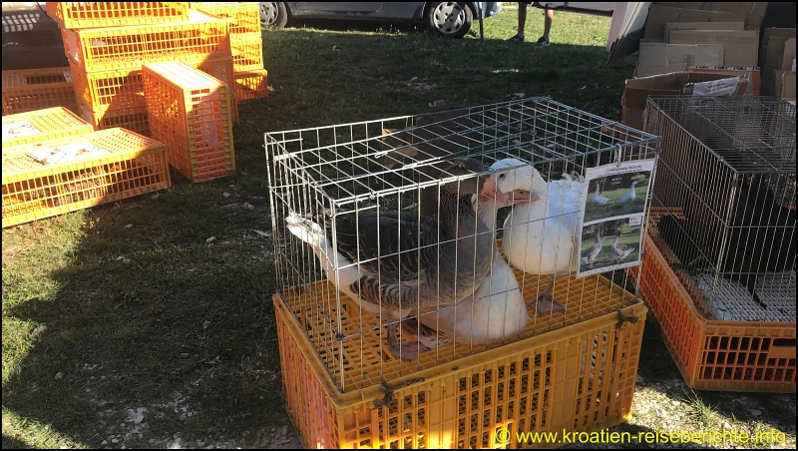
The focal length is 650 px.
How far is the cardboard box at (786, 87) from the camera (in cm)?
595.7
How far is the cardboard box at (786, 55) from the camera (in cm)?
678.5
